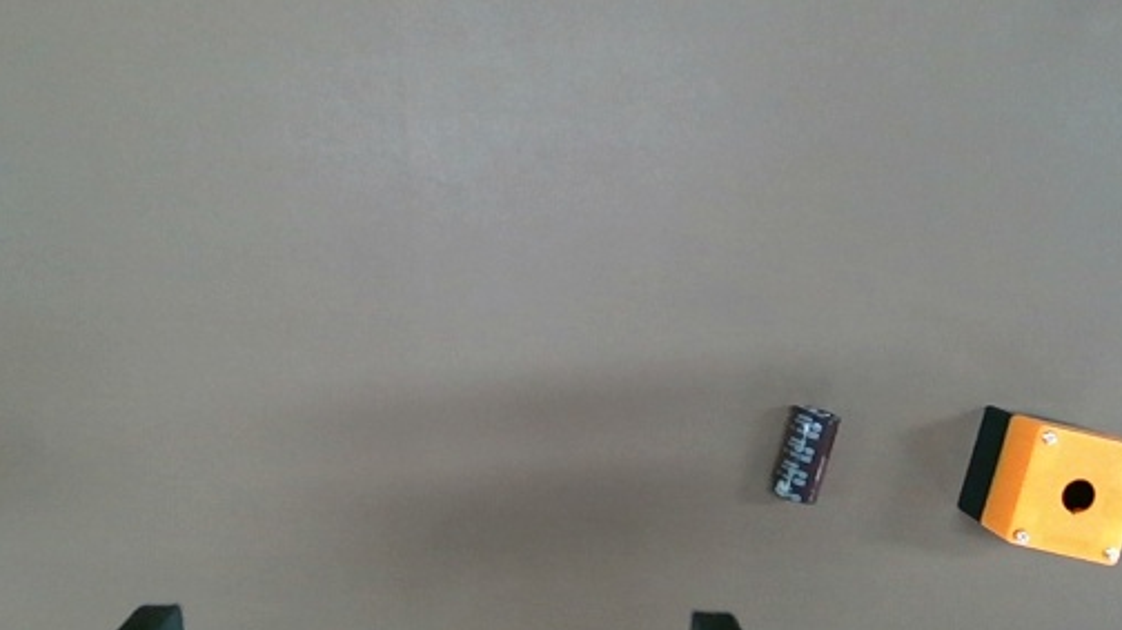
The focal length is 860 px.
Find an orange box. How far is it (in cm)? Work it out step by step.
Position in the image: (1047, 484)
Endpoints: (1036, 547), (1068, 427)
Span in the image = sqrt((1068 - 1036)^2 + (547 - 427)^2) = 124 px
Actual span: about 7.8 cm
Distance from the camera = focal length * actual span / span in the image = 860 * 7.8 / 124 = 54.1 cm
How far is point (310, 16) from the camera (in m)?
0.570
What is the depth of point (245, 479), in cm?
60.5
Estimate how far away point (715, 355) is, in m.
0.588
